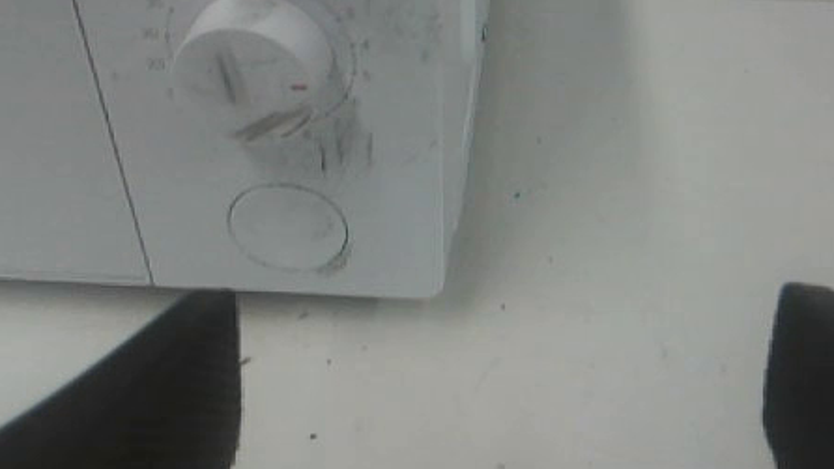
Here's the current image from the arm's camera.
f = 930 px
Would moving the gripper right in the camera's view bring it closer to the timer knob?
no

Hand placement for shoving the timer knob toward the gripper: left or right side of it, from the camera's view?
left

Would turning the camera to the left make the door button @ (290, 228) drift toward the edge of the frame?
no

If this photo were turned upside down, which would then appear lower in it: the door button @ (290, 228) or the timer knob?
the timer knob

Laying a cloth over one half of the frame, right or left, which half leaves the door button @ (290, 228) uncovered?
right

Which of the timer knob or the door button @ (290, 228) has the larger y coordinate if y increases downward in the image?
the door button

